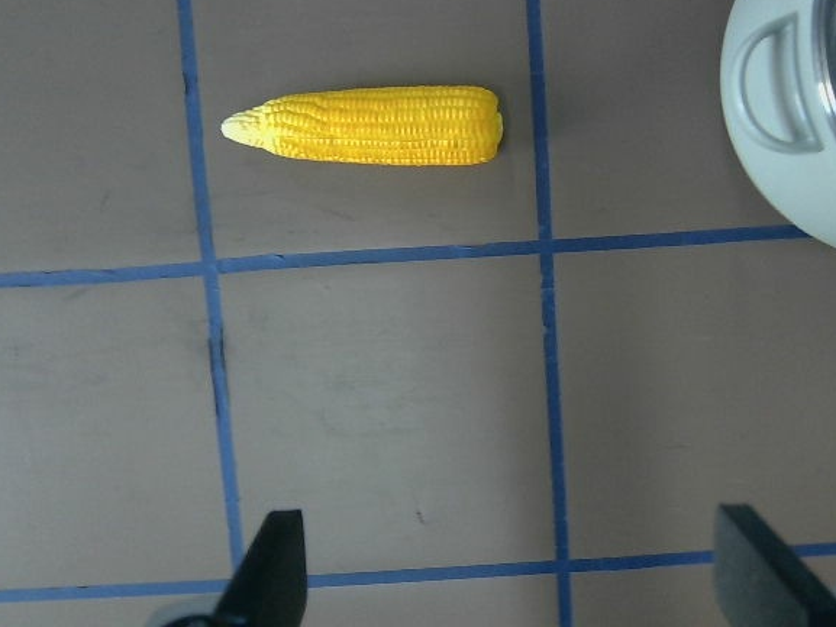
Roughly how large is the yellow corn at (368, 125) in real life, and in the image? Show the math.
Actual size ≈ 18.4 cm
Edges: (222, 125), (502, 125)
Apparent size = 502 − 222 = 280 px
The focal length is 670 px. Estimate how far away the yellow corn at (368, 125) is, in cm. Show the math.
Distance from the camera = focal length × actual size / apparent size = 670 × 18.4 / 280 = 44.0 cm
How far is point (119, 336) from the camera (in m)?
0.482
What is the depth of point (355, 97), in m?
0.429
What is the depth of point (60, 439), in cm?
48.9
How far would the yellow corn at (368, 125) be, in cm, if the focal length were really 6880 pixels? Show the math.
Distance from the camera = focal length × actual size / apparent size = 6880 × 18.4 / 280 = 452.1 cm
